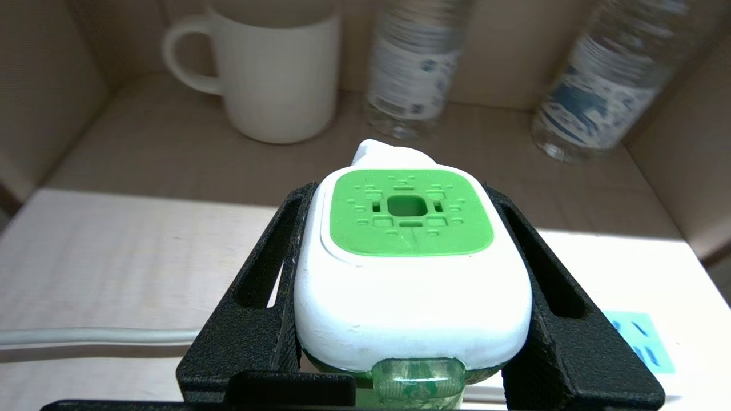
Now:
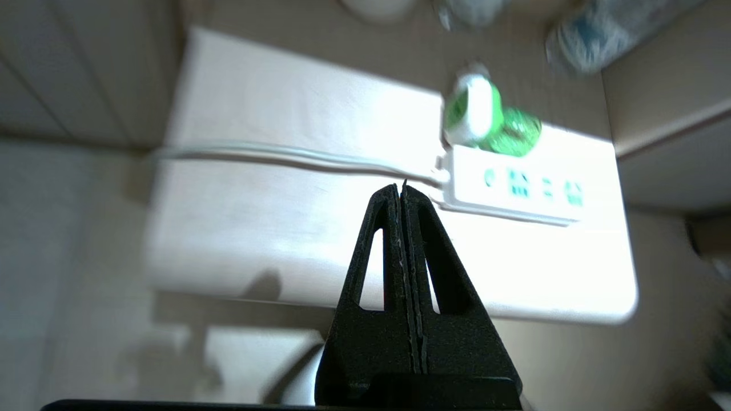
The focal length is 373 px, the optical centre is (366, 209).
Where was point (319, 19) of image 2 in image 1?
[211, 152]
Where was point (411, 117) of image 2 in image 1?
hidden
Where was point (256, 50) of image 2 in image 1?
[110, 198]
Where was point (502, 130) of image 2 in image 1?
hidden
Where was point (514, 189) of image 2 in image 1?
hidden
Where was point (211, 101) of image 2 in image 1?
[8, 275]
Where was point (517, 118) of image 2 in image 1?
hidden
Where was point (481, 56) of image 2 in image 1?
[440, 158]
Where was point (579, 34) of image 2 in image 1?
[568, 106]
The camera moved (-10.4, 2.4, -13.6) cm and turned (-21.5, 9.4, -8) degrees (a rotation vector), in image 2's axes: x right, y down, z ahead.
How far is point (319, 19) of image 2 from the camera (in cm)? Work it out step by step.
Same point in image 1: (211, 152)
Lens distortion: small
Without the rotation = (211, 152) rotated by (21.5, -9.4, 8) degrees = (122, -56)
Shift in x = 122 - 319 = -197 px
Pixels from centre = 122 - 366 = -244 px
Depth = (focal length * move right - pixels from centre * move ahead) / shift = (373 * (-10.4) - (-244) * (-13.6)) / (-197) = (-3879.2 - 3318.4) / (-197) = -7197.6 / (-197) = 36.5 cm
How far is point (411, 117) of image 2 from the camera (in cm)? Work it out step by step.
Same point in image 1: hidden, so can't triangulate
Depth: about 36.2 cm
